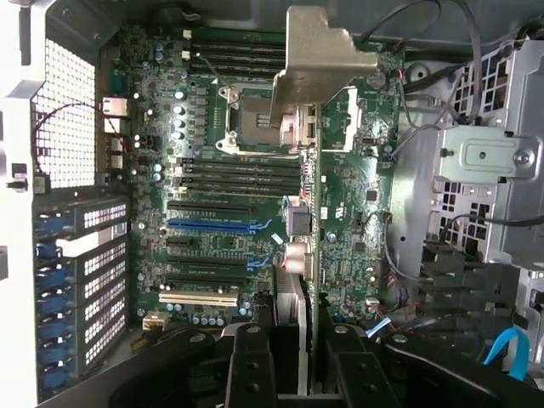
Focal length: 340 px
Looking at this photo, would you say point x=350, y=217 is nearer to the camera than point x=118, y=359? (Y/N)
N.

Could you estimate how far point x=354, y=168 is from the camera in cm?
36.6

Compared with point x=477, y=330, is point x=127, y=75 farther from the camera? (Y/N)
Y.

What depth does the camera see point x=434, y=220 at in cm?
39.0

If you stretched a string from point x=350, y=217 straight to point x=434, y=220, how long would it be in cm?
10.5

